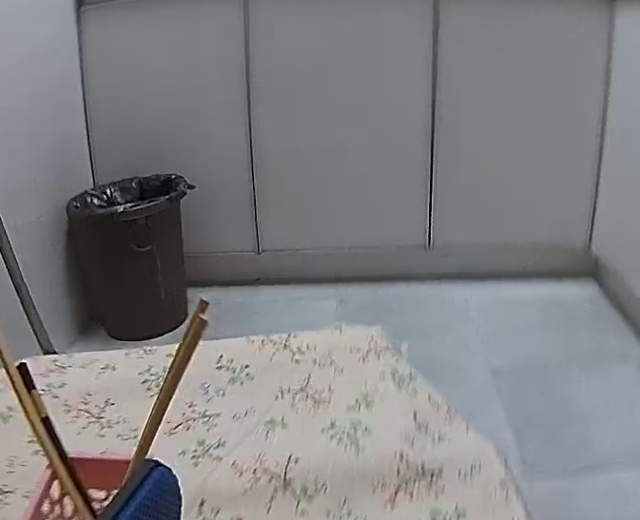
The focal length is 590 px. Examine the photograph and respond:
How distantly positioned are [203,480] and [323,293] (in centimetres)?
94.0

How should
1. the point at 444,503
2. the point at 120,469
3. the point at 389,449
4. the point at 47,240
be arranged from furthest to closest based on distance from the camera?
the point at 47,240, the point at 389,449, the point at 444,503, the point at 120,469

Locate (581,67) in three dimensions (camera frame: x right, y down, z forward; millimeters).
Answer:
(570, -445, 1175)

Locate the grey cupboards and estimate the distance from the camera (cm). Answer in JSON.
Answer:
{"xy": [350, 111], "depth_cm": 126.1}

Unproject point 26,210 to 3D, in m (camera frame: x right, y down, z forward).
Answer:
(-0.582, -0.104, 1.049)

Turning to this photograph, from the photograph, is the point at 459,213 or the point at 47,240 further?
the point at 459,213

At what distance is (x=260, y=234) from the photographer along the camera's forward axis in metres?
1.39

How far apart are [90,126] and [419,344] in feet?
2.99

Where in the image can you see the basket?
(84, 515)

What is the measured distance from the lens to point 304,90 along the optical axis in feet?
4.10

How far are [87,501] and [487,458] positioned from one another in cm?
32.7

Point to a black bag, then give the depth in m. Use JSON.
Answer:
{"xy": [131, 254], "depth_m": 1.149}

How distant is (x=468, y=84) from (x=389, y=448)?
3.134 feet

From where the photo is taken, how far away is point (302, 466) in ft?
1.52

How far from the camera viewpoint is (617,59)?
112.4cm

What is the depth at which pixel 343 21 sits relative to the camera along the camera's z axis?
118.3 centimetres

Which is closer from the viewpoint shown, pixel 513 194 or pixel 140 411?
pixel 140 411

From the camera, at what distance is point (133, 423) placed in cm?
53.6

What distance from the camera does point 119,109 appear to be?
1288mm

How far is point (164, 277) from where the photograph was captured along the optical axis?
1.22m
